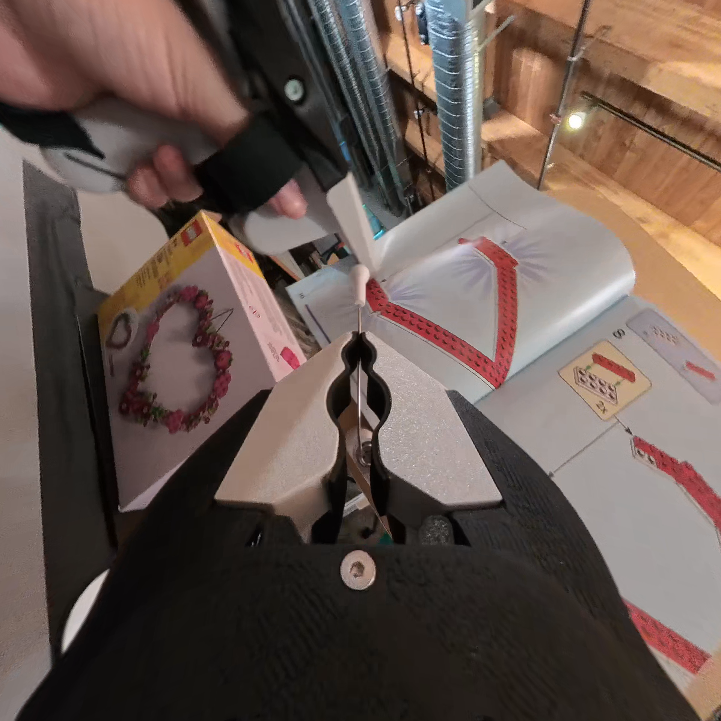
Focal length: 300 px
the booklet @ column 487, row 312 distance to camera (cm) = 17
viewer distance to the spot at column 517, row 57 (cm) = 286
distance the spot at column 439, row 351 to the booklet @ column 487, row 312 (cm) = 4
